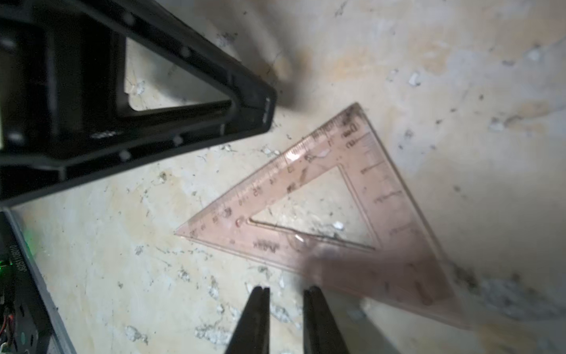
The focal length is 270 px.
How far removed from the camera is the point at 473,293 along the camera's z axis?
0.08 meters

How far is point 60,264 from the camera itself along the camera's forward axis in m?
0.25

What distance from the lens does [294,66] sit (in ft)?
0.34

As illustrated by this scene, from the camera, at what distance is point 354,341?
0.327 feet

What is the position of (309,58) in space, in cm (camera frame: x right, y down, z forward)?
(1.1, -4.3, 10.0)

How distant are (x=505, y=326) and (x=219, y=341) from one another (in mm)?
115

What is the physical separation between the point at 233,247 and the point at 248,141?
0.155 feet

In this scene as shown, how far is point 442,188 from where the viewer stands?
0.08 meters

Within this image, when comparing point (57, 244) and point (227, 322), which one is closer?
point (227, 322)

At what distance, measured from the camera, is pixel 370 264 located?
94 millimetres

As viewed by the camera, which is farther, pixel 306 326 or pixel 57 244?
pixel 57 244

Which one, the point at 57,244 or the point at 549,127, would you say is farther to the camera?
the point at 57,244

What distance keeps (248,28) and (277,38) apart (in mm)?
17

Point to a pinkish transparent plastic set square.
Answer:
(376, 190)

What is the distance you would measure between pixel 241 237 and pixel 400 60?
0.09 m

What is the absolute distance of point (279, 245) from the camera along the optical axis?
0.11m

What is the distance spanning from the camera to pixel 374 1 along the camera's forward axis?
86mm

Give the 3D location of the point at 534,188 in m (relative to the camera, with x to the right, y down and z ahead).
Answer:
(0.065, 0.003, 0.069)
